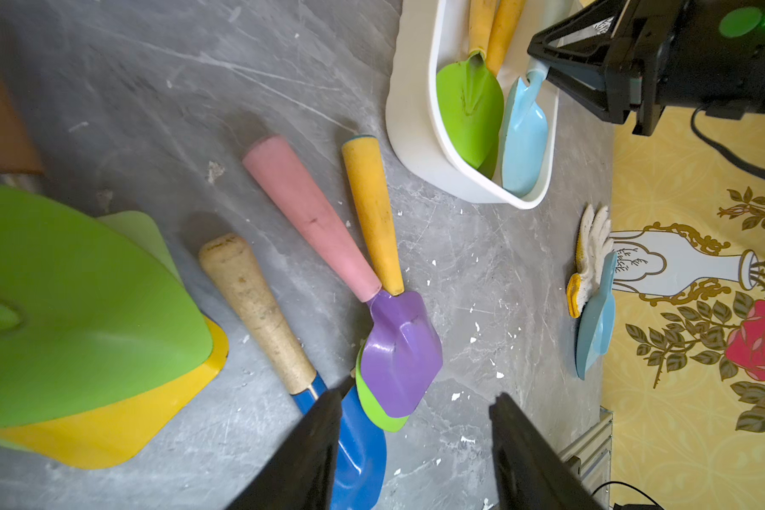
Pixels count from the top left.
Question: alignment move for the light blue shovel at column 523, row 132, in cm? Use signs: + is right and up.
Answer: [10, 6]

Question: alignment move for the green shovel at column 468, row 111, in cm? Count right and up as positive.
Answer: [5, 8]

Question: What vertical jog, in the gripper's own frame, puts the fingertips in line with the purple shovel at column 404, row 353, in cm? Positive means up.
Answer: -6

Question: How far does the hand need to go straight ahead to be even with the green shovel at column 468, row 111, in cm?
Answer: 20

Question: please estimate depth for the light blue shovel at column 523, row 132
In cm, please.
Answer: 25

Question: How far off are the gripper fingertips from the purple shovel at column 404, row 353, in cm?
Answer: 10

